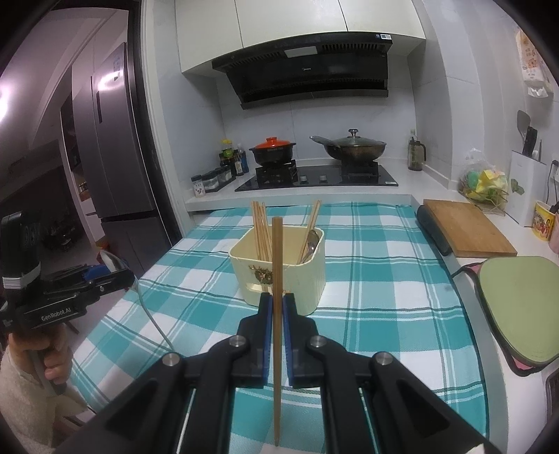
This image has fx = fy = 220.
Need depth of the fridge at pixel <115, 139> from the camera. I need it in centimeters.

84.2 cm.

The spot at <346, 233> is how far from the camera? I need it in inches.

24.1 in.

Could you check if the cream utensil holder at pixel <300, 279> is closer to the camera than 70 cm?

Yes.

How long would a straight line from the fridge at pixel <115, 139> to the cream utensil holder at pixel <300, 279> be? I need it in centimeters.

122.9 cm.

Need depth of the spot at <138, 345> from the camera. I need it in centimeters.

34.7 cm.

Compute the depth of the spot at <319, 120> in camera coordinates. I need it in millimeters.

1122 mm.

